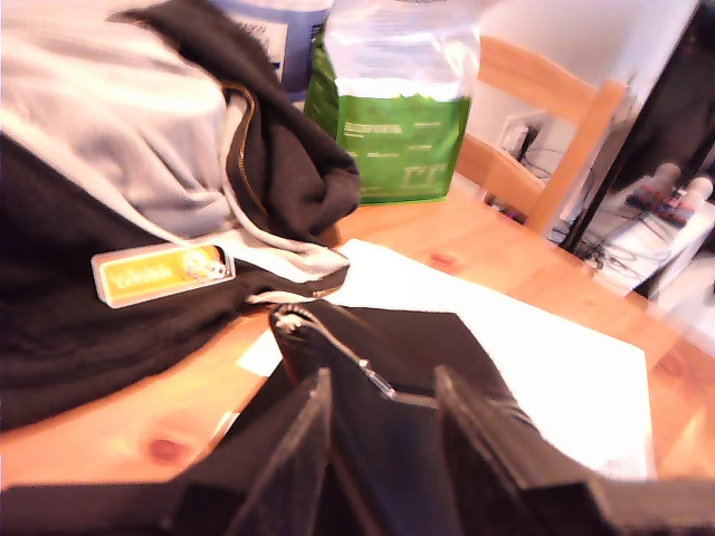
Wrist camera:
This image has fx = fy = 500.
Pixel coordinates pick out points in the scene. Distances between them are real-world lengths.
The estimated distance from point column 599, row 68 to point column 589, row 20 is 198 mm.
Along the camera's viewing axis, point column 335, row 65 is 494 mm out.
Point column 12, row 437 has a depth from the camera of 285 mm.
